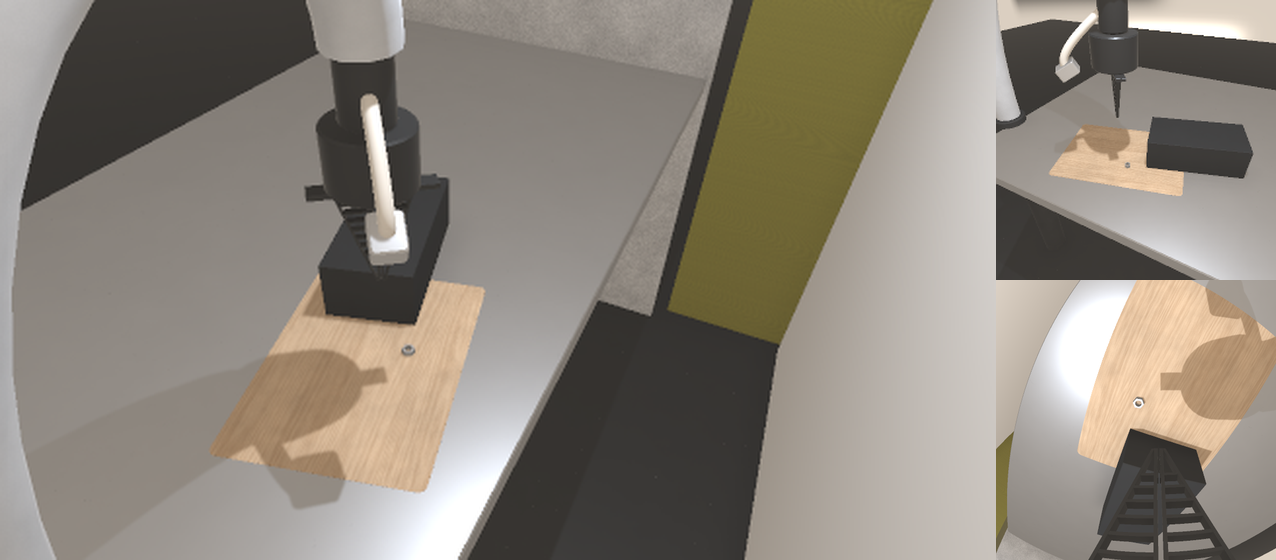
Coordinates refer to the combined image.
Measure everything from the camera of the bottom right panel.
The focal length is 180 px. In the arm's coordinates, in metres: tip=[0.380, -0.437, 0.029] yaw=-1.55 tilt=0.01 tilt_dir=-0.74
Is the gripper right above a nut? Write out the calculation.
Nut: at (1136, 404)
Going straight down, the gripper lands at: (1156, 390)
Offset right in the image ≈ -0.028 m
Offset up in the image ≈ -0.017 m
Image right, in the arm's axes = (cos(yaw), sin(yaw)) = (cos(-1.55), sin(-1.55)) = (0.021, -1.000)
Image up, in the arm's axes = (-sin(yaw), cos(yaw)) = (1.000, 0.021)
Move = offset right · image right + offset up · image up = -0.028 · (0.021, -1.000) + (-0.017) · (1.000, 0.021) = (-0.018, 0.028) m
Goal = tip + move = (0.380, -0.437) + (-0.018, 0.028) = (0.362, -0.409) m
Length of the move = √((-0.018)² + 0.028²) = 0.033 m
Lined up (within 0.02 m)? 0.033 ≥ 0.02, so no
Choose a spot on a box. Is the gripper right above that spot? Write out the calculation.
Box: at (1130, 469)
Going straight down, the gripper lands at: (1156, 390)
Offset right in the image ≈ -0.032 m
Offset up in the image ≈ -0.066 m
Image right, in the arm's axes = (cos(yaw), sin(yaw)) = (cos(-1.55), sin(-1.55)) = (0.021, -1.000)
Image up, in the arm's axes = (-sin(yaw), cos(yaw)) = (1.000, 0.021)
Move = offset right · image right + offset up · image up = -0.032 · (0.021, -1.000) + (-0.066) · (1.000, 0.021) = (-0.067, 0.031) m
Goal = tip + move = (0.380, -0.437) + (-0.067, 0.031) = (0.313, -0.406) m
Length of the move = √((-0.067)² + 0.031²) = 0.074 m
Lined up (within 0.02 m)? 0.074 ≥ 0.02, so no
